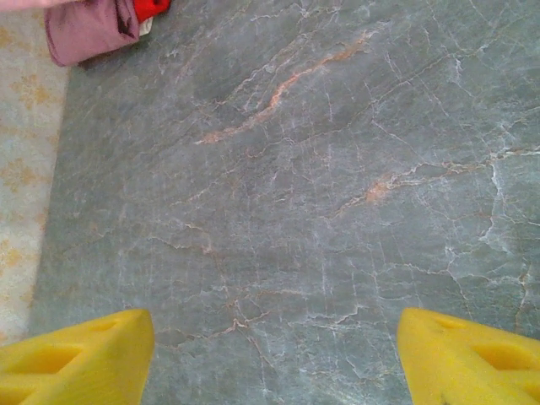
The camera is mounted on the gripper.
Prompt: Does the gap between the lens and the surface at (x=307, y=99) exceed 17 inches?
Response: No.

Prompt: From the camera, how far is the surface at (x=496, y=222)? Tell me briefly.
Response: About 6.4 inches.

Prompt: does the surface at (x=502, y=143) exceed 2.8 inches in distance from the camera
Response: Yes.

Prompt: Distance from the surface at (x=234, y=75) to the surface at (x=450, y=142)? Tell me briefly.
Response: Roughly 7.5 inches.

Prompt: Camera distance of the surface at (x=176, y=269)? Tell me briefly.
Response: The surface at (x=176, y=269) sits about 12.3 inches away.

